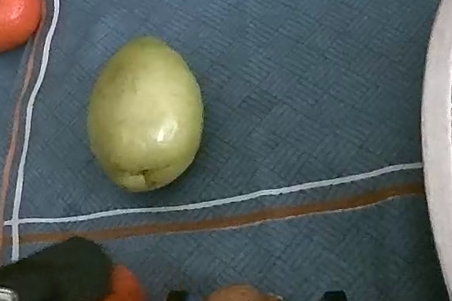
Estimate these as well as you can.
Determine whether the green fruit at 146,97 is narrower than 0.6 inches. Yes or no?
no

